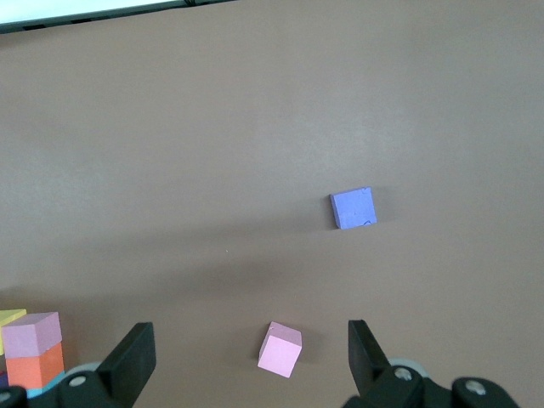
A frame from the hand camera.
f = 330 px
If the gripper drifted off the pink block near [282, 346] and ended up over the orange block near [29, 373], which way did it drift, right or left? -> Left
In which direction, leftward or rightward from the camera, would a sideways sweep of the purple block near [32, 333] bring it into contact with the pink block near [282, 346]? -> Rightward
